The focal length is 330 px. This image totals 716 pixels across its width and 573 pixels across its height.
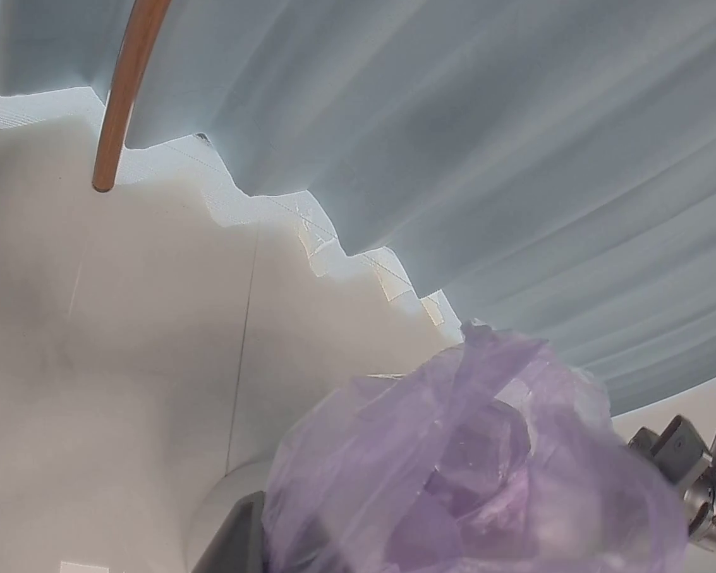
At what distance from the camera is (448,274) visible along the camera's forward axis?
65.6 cm

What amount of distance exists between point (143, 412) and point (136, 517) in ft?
0.326

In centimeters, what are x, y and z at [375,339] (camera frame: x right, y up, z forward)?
(3.0, -8.9, 56.1)

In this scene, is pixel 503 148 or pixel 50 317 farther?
pixel 503 148

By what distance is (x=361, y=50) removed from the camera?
0.313 m

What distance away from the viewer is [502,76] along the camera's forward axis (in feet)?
1.207

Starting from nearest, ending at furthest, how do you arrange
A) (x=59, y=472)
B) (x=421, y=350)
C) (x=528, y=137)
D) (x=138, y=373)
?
(x=59, y=472)
(x=138, y=373)
(x=528, y=137)
(x=421, y=350)

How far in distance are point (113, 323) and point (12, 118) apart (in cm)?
33.2

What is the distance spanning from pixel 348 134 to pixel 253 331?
304 mm

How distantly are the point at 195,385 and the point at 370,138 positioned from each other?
16.16 inches

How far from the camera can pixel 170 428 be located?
0.258 meters

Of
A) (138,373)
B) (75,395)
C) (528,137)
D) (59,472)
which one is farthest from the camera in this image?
(528,137)

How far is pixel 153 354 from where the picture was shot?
0.914 feet

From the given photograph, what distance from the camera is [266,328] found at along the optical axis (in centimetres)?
40.3

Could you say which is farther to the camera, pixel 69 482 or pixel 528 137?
pixel 528 137

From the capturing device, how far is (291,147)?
400mm

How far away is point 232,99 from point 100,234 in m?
0.261

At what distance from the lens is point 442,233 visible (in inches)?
24.44

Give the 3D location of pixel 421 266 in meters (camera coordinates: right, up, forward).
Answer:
(0.126, 0.039, 0.671)

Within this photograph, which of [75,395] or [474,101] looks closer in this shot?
[75,395]

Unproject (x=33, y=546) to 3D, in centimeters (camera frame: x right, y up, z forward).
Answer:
(-23.8, -20.2, 11.9)

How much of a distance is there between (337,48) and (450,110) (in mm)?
170

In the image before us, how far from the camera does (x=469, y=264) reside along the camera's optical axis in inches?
24.73
